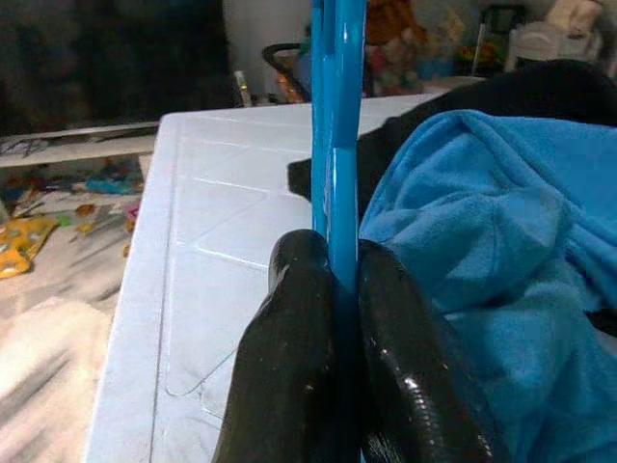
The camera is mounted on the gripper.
### At what distance from the camera does the spot at pixel <506, 299> appear?
a: 111 mm
b: 188 mm
c: 539 mm
d: 318 mm
a

### how much further is the spot at pixel <219, 179> than the spot at pixel <561, 143> from the cam
a: 211 mm
b: 385 mm
a

### Which is closer to the camera if you compare the spot at pixel <514, 290> and the spot at pixel <187, 232>?
a: the spot at pixel <187, 232>
b: the spot at pixel <514, 290>
b

### Between the spot at pixel <514, 290> and the spot at pixel <114, 431>, what's the distance?
a: 98 mm
b: 177 mm
b

### I need the actual distance from the spot at pixel <506, 299> to the spot at pixel <561, 143>, not the on-screen one.
a: 21 mm
b: 76 mm
c: 145 mm
d: 40 mm
c

### Which is nearer to the camera, would you say: the spot at pixel <529, 283> or the spot at pixel <114, 431>?
a: the spot at pixel <529, 283>
b: the spot at pixel <114, 431>
a

